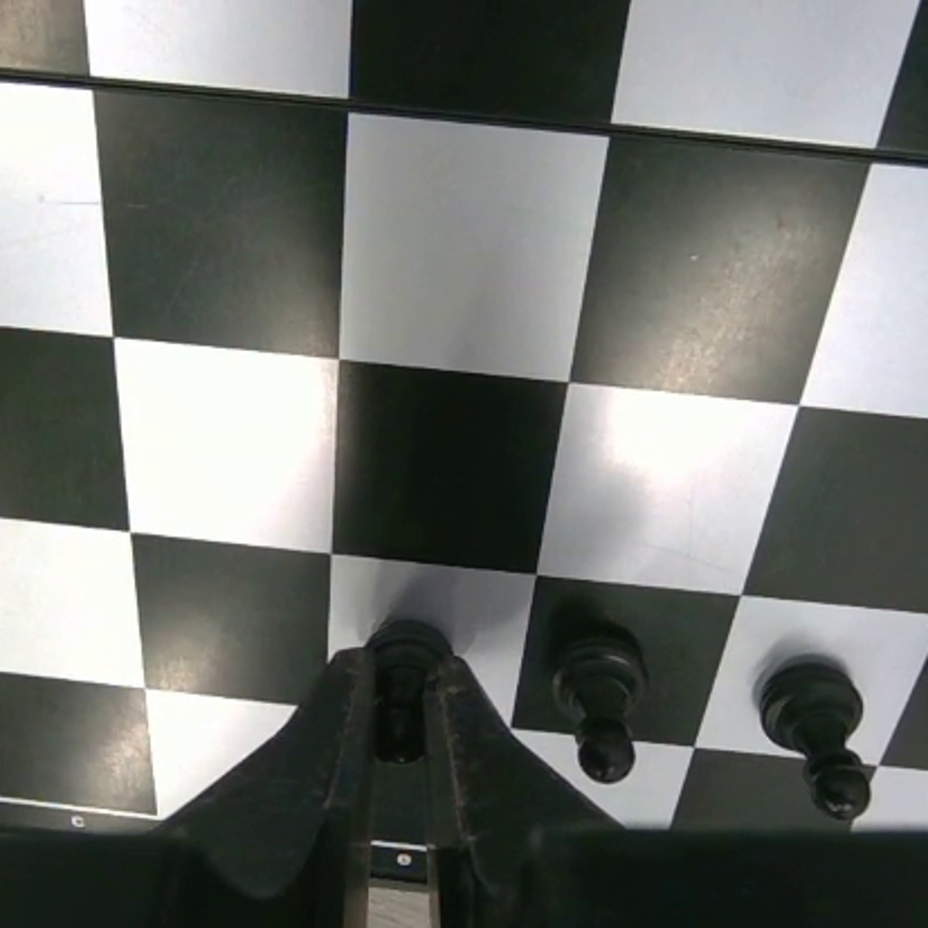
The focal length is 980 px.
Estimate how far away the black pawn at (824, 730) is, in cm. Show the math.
Actual span ≈ 2.3 cm
Edge pixels: (782, 670), (870, 795)
Span in the image = sqrt((870 - 782)^2 + (795 - 670)^2) = 153 px
Distance = focal length * actual span / span in the image = 980 * 2.3 / 153 = 14.7 cm
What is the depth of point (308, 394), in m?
0.137
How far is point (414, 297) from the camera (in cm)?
12.8
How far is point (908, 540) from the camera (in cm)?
14.2
